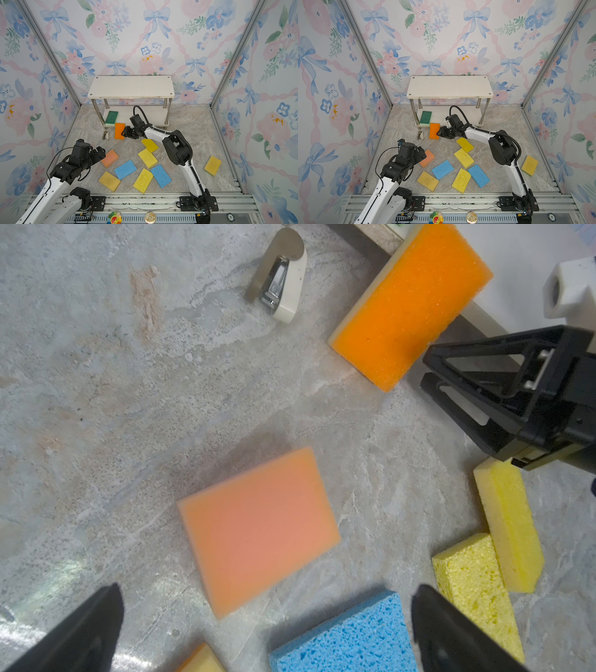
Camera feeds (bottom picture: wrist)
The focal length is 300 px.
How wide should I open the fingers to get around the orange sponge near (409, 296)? 2.9 inches
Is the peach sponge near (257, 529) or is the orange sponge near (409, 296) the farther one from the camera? the orange sponge
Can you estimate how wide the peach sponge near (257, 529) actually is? 3.9 inches
